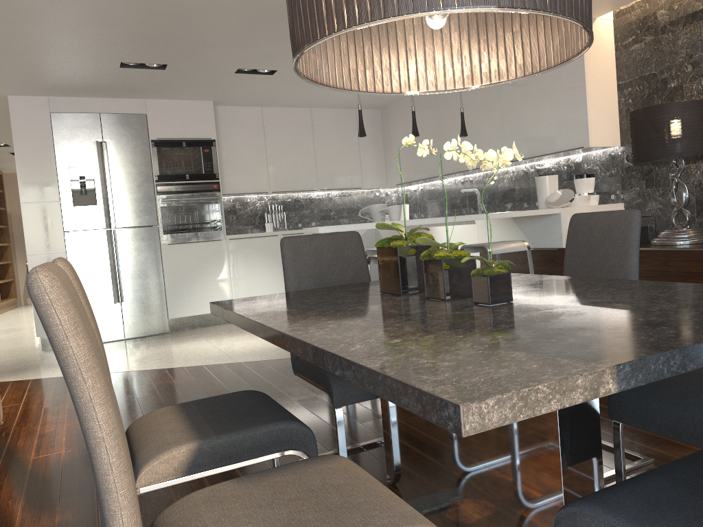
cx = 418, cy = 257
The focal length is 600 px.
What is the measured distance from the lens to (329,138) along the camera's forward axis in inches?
301

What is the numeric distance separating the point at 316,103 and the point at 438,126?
160 centimetres

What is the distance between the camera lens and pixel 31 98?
5.88 metres

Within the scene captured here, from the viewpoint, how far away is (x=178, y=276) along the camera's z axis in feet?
21.5

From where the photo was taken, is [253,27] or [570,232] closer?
[570,232]

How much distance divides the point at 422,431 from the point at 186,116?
5.77m

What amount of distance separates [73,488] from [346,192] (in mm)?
5943

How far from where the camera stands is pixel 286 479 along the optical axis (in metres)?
1.21

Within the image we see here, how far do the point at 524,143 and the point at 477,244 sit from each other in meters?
1.90

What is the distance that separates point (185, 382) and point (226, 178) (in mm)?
3416

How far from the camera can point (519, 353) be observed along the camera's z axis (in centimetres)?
97

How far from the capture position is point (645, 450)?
2.41 metres

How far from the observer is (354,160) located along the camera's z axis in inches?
308

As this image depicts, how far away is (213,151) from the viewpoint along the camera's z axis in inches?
265

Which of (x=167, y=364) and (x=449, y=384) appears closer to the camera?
(x=449, y=384)

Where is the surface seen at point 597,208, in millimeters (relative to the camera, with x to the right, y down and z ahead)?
(1459, -400, 4901)

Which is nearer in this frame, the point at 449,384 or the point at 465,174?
the point at 449,384

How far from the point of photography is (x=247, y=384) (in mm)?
3997

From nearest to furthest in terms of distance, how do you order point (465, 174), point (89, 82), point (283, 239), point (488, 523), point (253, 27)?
point (488, 523) → point (283, 239) → point (253, 27) → point (89, 82) → point (465, 174)

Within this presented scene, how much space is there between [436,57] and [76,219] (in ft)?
18.5

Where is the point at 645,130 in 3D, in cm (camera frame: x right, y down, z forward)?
(152, -85, 404)

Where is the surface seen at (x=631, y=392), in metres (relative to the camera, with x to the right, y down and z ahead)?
(0.60, 0.38, 1.70)

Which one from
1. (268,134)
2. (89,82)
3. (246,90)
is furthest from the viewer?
(268,134)
